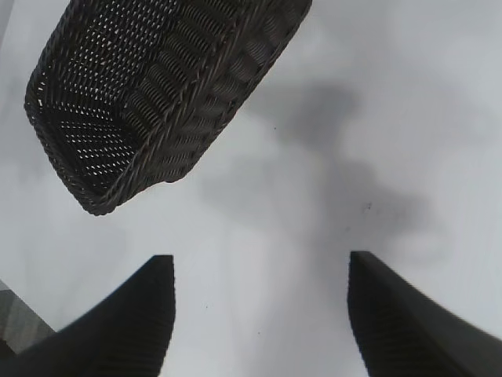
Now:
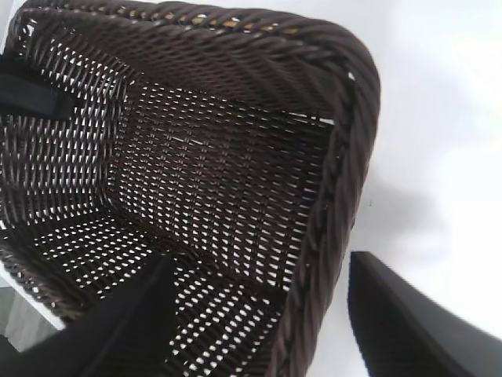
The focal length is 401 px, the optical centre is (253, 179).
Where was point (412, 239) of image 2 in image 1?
[409, 241]
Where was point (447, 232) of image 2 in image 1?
[444, 235]
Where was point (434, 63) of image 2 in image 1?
[430, 66]
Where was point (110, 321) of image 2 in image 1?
on the gripper
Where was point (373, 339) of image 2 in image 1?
on the gripper
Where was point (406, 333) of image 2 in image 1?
on the gripper
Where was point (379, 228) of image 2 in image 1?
[376, 231]
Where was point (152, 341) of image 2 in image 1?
on the gripper
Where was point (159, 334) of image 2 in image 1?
on the gripper
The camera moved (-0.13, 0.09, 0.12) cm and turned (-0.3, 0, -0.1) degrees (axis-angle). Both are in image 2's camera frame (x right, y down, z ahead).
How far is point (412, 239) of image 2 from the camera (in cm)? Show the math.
In image 1: (409, 241)
Lens distortion: small
Without the rotation = (409, 241) rotated by (0.3, 0, 0.1) degrees = (409, 239)
Parallax in x = 409 - 412 = -3 px, too small to triangulate
Estimated depth: about 29.4 cm
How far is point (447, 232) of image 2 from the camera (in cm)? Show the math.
In image 1: (444, 235)
Lens distortion: small
Without the rotation = (444, 235) rotated by (0.3, 0, 0.1) degrees = (444, 233)
Parallax in x = 444 - 447 = -3 px, too small to triangulate
Estimated depth: about 28.5 cm
